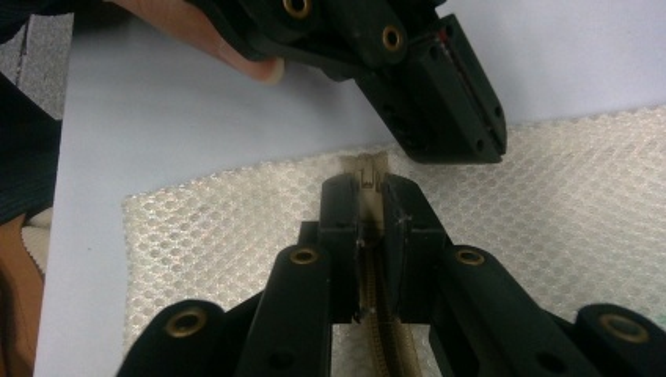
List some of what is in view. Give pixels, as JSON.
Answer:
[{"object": "white mesh bag", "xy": [566, 220]}]

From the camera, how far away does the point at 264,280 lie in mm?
111

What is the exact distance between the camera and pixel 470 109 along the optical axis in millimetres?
84

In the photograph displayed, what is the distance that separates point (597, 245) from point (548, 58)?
0.073 meters

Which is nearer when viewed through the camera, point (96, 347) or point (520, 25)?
point (96, 347)

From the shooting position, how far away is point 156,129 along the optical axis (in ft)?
0.435

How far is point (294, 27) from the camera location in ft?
0.218

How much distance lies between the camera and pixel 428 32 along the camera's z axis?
7.8 centimetres

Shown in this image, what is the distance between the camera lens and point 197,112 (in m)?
0.134

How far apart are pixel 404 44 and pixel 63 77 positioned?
1.214m

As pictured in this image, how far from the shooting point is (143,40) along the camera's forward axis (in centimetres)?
14.6

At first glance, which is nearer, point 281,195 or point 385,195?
point 385,195

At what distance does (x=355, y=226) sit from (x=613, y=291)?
88mm

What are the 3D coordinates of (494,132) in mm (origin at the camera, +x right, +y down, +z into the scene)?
(43, -15, 90)

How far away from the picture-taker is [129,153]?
13.0cm

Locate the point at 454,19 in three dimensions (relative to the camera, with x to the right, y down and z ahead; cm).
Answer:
(2.9, -4.0, 8.0)

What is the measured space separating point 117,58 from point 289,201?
101 millimetres

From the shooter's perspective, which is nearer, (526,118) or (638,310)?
(638,310)
